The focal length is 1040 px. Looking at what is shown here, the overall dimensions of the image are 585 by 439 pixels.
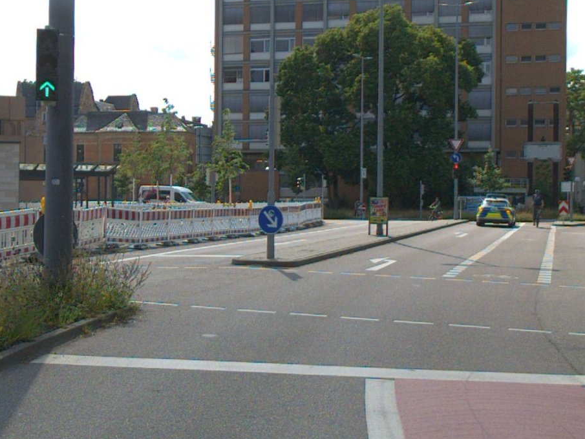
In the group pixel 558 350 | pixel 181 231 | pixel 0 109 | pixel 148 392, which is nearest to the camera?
pixel 148 392

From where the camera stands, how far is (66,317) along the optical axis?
1091cm

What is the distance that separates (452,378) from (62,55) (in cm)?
595

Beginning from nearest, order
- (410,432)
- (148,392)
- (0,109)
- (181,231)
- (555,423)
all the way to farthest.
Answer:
(410,432) < (555,423) < (148,392) < (181,231) < (0,109)

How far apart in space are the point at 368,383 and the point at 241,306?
5.70 m

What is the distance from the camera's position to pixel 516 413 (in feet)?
25.6

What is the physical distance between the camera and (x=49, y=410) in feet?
23.3

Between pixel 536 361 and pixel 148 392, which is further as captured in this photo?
pixel 536 361

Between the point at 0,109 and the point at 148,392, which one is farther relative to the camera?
the point at 0,109

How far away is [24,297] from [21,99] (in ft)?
195

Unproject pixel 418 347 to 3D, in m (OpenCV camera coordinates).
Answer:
(1.30, 1.26, 10.96)

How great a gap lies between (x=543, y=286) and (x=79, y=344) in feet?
36.5

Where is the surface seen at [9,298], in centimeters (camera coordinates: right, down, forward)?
(-257, 68, 932)

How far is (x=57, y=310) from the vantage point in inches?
444

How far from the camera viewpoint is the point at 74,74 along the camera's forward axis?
1231 cm

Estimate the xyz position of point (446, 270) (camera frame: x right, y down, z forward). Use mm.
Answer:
(3165, 1008, 21929)

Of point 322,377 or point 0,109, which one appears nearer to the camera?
point 322,377

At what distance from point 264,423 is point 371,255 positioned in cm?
1913

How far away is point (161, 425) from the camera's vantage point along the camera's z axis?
22.4 feet

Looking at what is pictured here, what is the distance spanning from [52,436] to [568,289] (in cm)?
1346

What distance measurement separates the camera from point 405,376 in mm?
9089

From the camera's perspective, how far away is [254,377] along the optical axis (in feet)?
28.8

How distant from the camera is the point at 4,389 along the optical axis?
7745 mm
